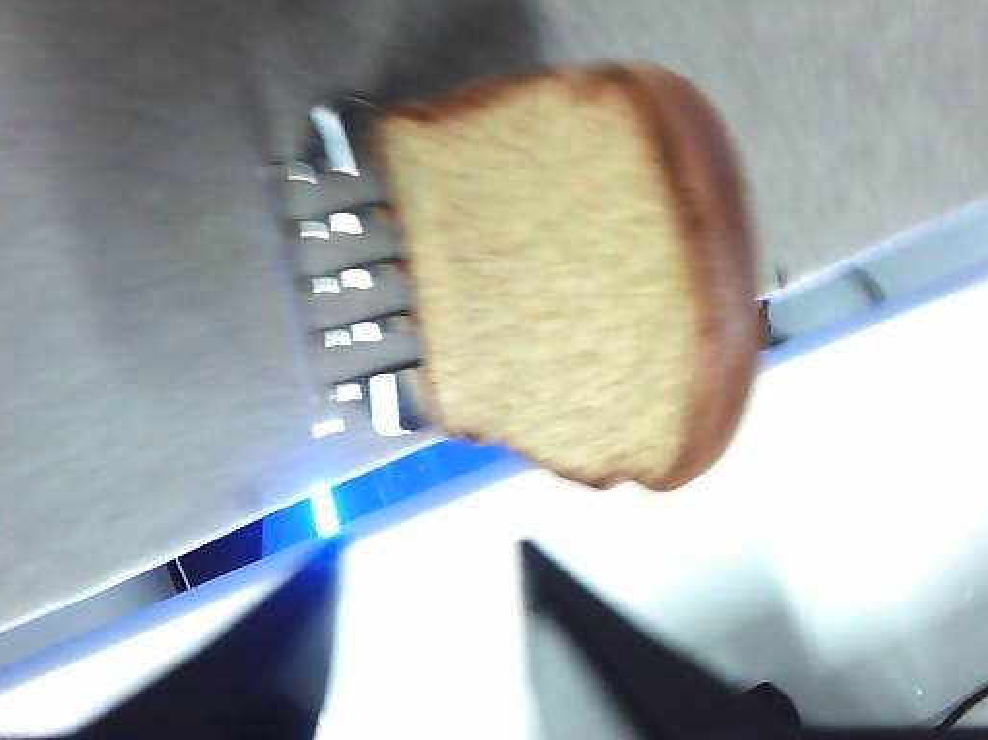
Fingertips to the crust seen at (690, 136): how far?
The gap between the jaw tips and the crust seen at (690, 136) is about 10.2 cm.
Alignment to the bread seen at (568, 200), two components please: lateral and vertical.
Getting the TCP in line with the bread takes 3.2 cm right and 4.0 cm up.
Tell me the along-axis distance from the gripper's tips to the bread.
The remaining forward travel before the fingers are even with the bread is 9.4 cm.
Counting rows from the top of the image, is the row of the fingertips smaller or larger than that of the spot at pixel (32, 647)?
The row number is smaller for the fingertips.
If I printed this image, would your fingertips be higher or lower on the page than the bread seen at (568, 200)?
The fingertips are lower in the image.
